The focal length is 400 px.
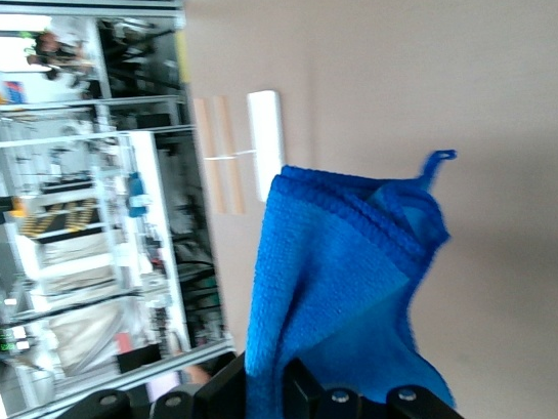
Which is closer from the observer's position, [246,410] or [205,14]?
[246,410]

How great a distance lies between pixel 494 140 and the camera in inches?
15.77

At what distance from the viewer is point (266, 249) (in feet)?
0.398

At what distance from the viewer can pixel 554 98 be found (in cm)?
34.3

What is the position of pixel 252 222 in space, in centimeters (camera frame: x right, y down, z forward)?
(-6.8, 3.5, 103.6)

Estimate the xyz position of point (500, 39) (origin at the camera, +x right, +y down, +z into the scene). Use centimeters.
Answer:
(21.5, -16.5, 37.7)

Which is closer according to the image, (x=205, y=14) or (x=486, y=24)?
(x=486, y=24)

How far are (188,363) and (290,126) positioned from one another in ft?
3.238

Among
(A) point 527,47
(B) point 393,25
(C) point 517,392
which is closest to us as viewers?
(A) point 527,47

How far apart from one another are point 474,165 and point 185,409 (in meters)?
0.416

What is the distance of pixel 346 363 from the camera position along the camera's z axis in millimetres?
129

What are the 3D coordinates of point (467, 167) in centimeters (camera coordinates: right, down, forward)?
(21.1, -4.7, 43.5)

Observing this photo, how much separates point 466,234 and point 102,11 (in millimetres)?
1143

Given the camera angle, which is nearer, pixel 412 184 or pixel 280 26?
pixel 412 184

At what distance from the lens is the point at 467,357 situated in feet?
1.579

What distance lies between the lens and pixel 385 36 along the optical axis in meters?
0.510

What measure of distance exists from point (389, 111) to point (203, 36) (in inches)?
30.00

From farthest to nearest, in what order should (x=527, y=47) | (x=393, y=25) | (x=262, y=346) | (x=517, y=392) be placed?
(x=393, y=25) → (x=517, y=392) → (x=527, y=47) → (x=262, y=346)

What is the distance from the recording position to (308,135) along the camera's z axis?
2.363 ft

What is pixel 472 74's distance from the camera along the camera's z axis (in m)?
0.410

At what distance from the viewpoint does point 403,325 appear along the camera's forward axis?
13.3 centimetres

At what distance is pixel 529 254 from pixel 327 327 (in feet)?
1.176

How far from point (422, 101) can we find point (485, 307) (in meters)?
0.255
